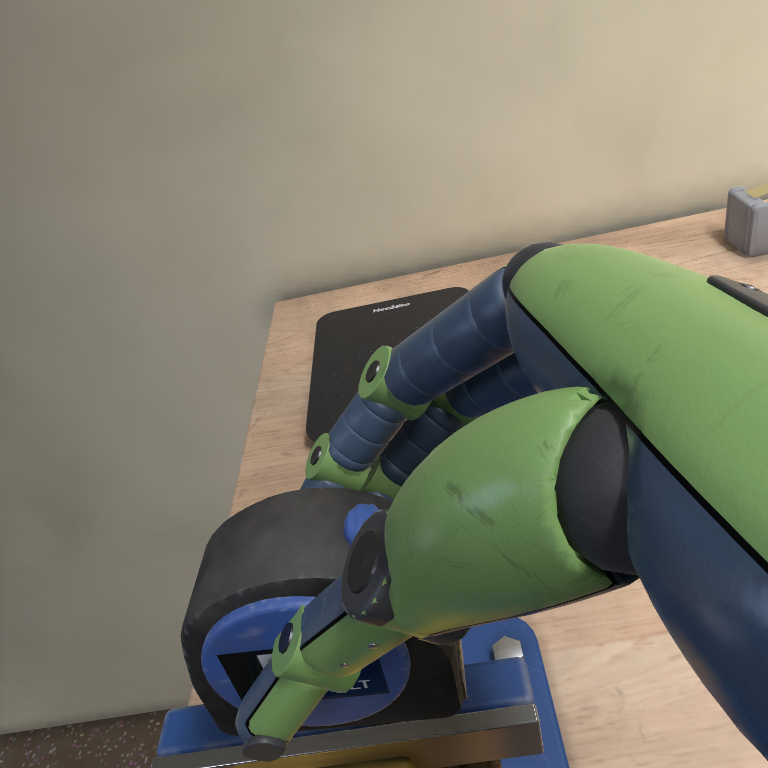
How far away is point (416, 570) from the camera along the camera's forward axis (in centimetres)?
10.3

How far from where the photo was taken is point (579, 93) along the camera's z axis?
0.696m

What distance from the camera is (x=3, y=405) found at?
0.907 metres

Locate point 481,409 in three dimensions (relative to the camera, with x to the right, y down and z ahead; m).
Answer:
(0.027, 0.007, 0.178)

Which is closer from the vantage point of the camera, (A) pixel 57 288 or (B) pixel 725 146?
(B) pixel 725 146

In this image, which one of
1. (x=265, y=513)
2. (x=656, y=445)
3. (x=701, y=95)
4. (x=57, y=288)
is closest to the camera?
(x=656, y=445)

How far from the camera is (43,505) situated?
1021 millimetres

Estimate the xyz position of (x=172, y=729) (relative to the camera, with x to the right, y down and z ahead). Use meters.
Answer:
(-0.081, 0.132, 0.250)

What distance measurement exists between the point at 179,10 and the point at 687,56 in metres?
0.518

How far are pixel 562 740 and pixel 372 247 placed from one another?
0.587 meters

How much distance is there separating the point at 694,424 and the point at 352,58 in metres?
0.693

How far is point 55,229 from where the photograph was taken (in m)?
0.763

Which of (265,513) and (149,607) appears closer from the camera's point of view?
(265,513)

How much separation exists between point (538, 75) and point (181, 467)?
715mm

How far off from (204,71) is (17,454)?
62.4cm

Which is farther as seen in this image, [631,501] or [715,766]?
[715,766]

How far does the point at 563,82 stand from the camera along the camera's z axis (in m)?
0.689

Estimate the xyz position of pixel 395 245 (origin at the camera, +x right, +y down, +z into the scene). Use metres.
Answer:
(0.014, -0.168, 0.789)

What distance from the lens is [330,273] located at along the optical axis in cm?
80.8

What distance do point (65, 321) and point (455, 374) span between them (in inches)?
31.76

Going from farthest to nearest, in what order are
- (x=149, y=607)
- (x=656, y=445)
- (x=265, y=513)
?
(x=149, y=607), (x=265, y=513), (x=656, y=445)

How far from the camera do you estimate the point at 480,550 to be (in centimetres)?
8.9

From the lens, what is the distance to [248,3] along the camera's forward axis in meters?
0.638
